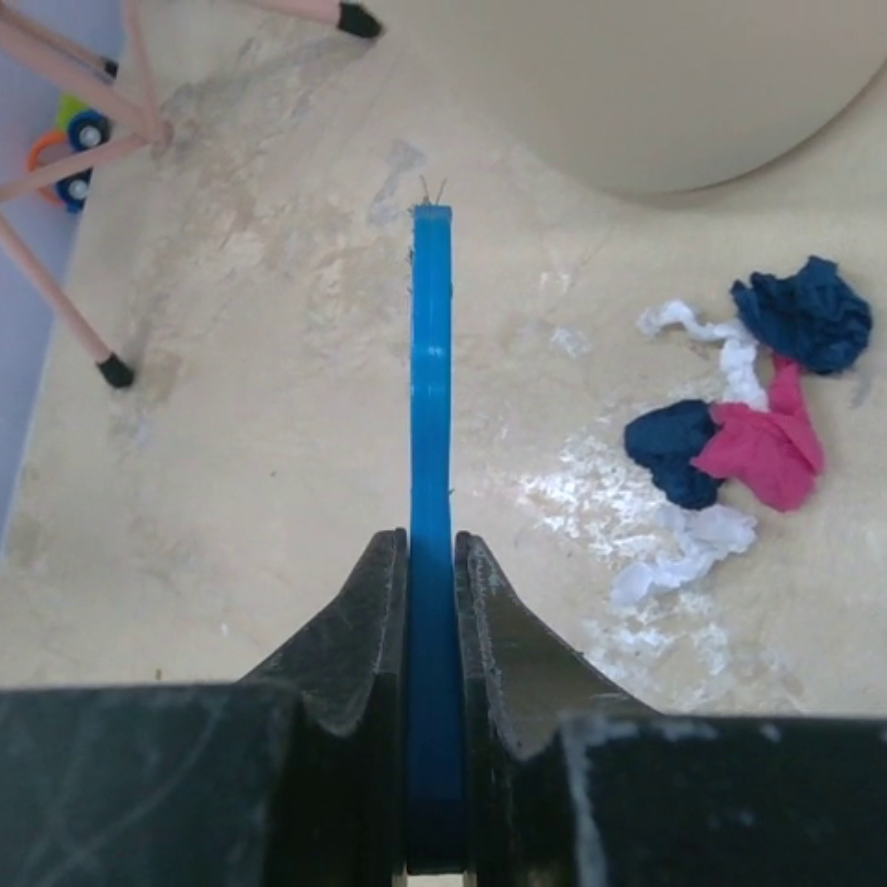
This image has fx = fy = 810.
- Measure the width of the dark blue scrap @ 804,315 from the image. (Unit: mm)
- About 49 millimeters.
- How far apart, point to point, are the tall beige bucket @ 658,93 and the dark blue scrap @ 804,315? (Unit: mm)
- About 111 millimeters.
